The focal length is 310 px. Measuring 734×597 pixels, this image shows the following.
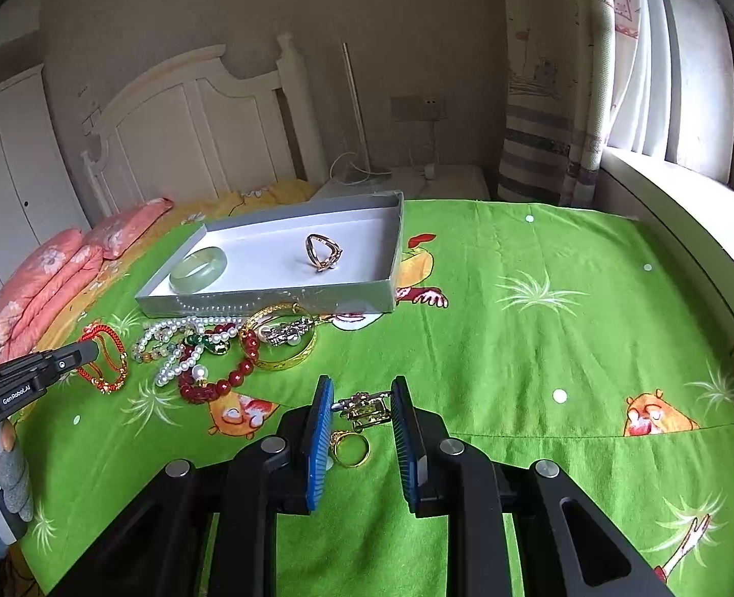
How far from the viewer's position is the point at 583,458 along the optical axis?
0.126 meters

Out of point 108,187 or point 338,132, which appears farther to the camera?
point 108,187

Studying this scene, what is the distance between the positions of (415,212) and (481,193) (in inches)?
19.11

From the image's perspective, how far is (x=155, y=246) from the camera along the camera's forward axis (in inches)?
19.08

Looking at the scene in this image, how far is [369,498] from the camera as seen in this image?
140mm

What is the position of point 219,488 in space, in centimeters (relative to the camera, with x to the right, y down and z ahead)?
(-3.6, 4.6, 6.0)

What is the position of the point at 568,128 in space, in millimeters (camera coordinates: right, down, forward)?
(437, -373, 505)

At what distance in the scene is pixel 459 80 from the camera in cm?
77.3

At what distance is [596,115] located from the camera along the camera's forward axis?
0.317m

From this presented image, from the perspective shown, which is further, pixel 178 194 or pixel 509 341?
pixel 178 194

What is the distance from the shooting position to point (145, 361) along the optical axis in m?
0.246

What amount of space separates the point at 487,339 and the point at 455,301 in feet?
0.152

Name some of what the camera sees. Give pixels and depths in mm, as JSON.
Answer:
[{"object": "brooch", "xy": [363, 408], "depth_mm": 125}]

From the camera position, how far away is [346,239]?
0.343 meters

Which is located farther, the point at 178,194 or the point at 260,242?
the point at 178,194

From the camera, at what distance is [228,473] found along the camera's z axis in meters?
0.059

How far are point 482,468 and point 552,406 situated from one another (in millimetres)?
129

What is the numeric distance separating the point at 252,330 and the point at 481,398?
0.604 ft
